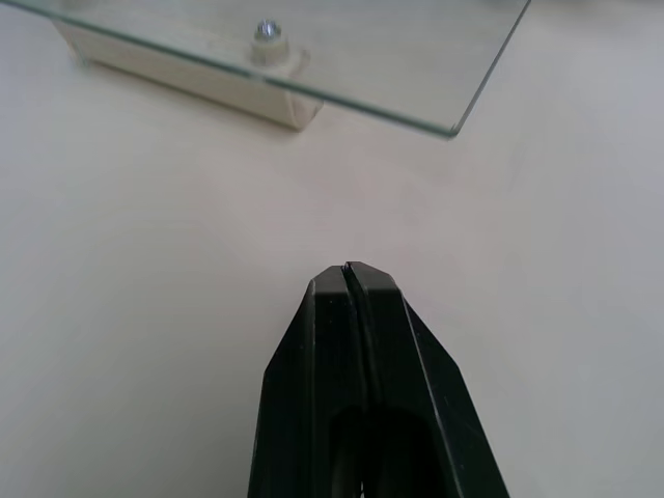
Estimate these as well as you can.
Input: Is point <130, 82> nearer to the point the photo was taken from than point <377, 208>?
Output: No.
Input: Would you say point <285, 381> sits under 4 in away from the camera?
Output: Yes.
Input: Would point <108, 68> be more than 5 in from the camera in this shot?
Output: Yes.
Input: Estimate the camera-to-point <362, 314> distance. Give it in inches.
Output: It's roughly 2.7 in from the lens.
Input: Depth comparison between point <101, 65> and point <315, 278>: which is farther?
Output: The farther one is point <101, 65>.
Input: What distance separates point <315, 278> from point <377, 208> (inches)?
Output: About 2.2 in.
